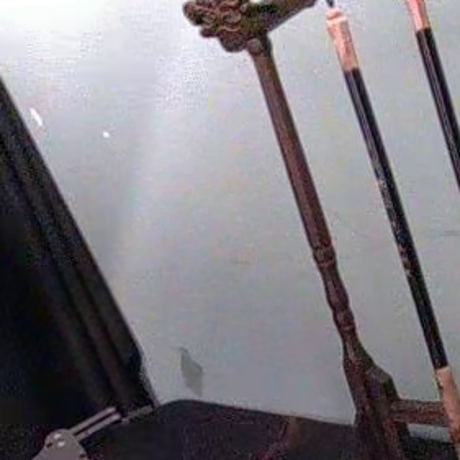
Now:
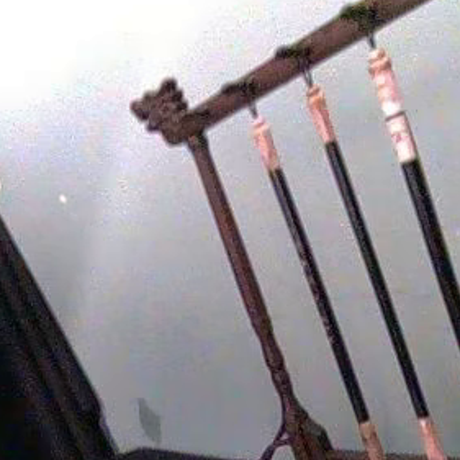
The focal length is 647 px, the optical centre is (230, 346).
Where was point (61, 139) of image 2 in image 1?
[104, 67]
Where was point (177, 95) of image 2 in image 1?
out of view
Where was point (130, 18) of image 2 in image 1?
out of view
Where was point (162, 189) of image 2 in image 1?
[213, 118]
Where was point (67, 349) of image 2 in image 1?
[108, 295]
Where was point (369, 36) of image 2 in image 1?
out of view
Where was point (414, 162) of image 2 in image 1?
out of view
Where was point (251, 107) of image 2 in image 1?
out of view
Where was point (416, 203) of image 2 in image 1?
out of view
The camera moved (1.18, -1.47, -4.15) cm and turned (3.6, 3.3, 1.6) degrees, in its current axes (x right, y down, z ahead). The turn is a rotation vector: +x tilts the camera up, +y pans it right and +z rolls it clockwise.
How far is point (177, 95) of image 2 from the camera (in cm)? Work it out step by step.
In image 1: out of view, so can't triangulate
Depth ≈ 39.9 cm
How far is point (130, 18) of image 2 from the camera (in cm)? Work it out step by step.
In image 1: out of view, so can't triangulate
Depth ≈ 58.2 cm
